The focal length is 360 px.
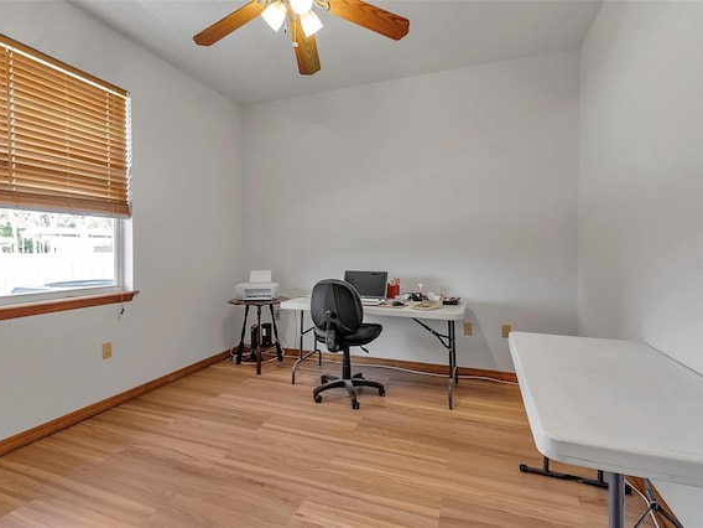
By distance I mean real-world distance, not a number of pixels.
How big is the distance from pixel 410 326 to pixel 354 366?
0.65m

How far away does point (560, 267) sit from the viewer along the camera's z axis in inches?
113

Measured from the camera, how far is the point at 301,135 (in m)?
3.57

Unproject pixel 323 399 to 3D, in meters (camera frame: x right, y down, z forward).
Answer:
(-0.21, 1.00, 2.62)

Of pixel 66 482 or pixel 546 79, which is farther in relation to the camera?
pixel 546 79

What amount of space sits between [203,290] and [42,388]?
1.43 m

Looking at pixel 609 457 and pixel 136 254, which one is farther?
pixel 136 254

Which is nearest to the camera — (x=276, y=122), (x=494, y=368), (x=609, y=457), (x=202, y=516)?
(x=609, y=457)

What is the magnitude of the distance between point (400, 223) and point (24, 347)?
2768mm

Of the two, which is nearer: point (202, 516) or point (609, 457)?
point (609, 457)

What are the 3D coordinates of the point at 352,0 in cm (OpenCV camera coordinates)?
(0, -114, 153)

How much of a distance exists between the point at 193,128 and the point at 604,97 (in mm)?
3112

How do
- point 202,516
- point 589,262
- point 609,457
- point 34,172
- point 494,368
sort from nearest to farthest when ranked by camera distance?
point 609,457 < point 202,516 < point 34,172 < point 589,262 < point 494,368

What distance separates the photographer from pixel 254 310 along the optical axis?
12.3 feet

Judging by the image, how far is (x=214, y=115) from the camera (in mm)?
3417

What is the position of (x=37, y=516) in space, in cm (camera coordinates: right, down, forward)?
(-130, 104, 143)

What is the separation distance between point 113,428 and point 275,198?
2.39m

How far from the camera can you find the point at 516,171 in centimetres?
295

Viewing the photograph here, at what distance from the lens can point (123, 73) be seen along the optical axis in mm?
2498

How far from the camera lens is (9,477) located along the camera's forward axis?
65.3 inches

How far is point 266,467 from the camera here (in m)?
1.78

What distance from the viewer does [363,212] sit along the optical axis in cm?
338

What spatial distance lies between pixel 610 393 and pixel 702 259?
0.70 meters
